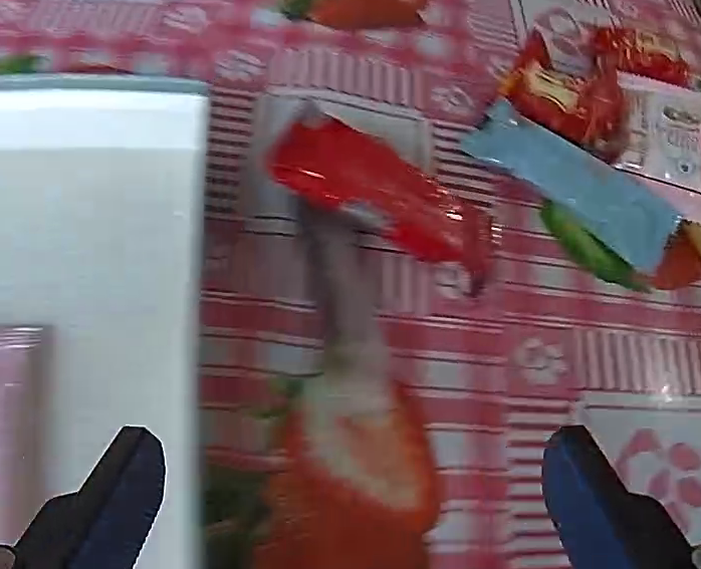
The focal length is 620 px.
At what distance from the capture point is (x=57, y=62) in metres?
0.236

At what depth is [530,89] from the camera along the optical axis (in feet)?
0.825

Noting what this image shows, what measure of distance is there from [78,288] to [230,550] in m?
0.097

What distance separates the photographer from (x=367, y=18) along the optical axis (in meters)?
0.279

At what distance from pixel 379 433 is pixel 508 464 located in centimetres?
4.5

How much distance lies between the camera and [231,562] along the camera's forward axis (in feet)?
0.546

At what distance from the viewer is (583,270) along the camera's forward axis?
0.769ft

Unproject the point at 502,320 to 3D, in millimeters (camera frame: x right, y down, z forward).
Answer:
(55, 13, 218)

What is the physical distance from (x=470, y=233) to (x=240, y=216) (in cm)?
8.2

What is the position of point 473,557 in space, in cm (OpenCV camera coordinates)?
(3.9, 8.6, 17.9)

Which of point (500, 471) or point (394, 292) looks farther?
point (394, 292)

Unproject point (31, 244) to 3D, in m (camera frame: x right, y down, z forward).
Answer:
(-0.110, -0.014, 0.193)

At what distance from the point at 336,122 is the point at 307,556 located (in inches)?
5.54

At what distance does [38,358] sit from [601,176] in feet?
0.733

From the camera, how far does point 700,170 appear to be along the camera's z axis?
23.9 cm

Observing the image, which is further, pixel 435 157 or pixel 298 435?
pixel 435 157

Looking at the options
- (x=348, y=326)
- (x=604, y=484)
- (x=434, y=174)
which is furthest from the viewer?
(x=434, y=174)

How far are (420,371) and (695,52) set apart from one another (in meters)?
0.292

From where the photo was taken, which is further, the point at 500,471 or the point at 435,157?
the point at 435,157

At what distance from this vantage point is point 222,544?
16.8 cm

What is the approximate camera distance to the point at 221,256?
210mm

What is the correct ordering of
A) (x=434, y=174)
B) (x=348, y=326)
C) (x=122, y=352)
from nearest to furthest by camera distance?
(x=122, y=352) < (x=348, y=326) < (x=434, y=174)

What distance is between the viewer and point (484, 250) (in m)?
0.223
